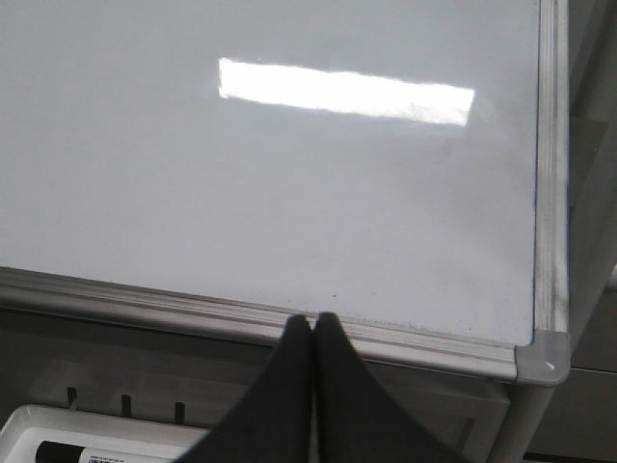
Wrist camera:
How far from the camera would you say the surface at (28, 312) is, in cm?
Its depth is about 27.2 cm.
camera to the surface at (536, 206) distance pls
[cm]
Roughly 28.9 cm.
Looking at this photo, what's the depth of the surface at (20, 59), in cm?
I'd estimate 29.5 cm.
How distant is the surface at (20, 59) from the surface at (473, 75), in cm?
Around 28.7 cm, point to point.
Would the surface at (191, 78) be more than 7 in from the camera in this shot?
yes
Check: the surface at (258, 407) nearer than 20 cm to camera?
yes
